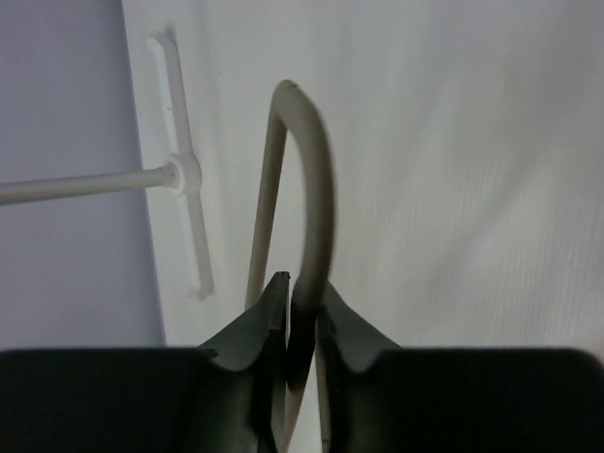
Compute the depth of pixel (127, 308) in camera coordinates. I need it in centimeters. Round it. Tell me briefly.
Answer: The camera is separated from pixel (127, 308) by 74 centimeters.
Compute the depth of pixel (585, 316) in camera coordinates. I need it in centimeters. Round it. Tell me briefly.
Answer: The camera is separated from pixel (585, 316) by 23 centimeters.
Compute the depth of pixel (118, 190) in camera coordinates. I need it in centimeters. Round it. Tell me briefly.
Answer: The camera is separated from pixel (118, 190) by 48 centimeters.
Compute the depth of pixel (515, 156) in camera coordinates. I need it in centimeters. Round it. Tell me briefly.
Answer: The camera is separated from pixel (515, 156) by 24 centimeters.
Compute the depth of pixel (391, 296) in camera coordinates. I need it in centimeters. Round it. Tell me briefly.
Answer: The camera is separated from pixel (391, 296) by 33 centimeters.
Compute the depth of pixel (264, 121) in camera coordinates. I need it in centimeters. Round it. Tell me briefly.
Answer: The camera is separated from pixel (264, 121) by 41 centimeters.
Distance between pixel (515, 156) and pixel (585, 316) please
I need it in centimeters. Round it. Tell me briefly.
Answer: Going straight from pixel (515, 156) to pixel (585, 316) covers 11 centimeters.
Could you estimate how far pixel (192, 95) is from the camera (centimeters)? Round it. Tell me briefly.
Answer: Along the camera's viewing axis, pixel (192, 95) is 51 centimeters out.
